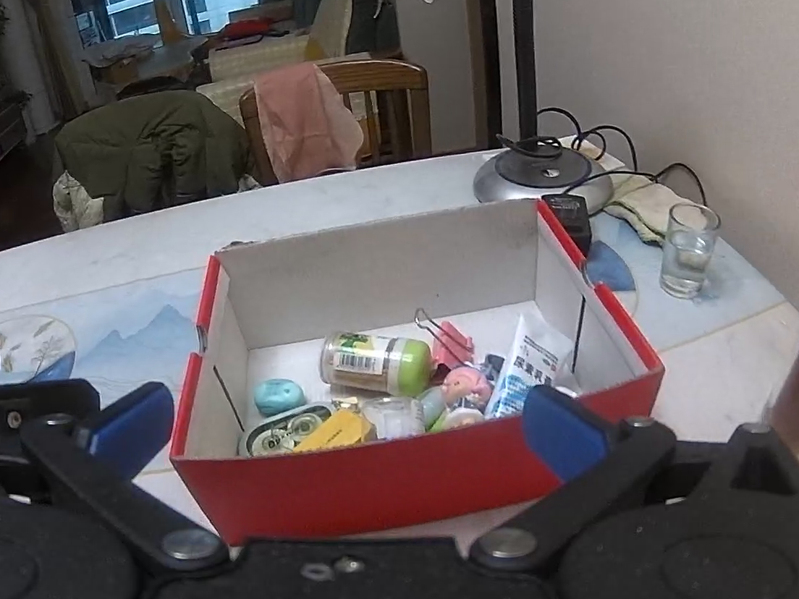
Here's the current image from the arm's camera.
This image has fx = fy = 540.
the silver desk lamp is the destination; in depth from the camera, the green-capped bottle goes farther
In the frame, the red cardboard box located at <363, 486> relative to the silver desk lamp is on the left.
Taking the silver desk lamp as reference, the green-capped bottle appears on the left side in the photo.
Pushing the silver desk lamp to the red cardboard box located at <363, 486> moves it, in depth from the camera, closer
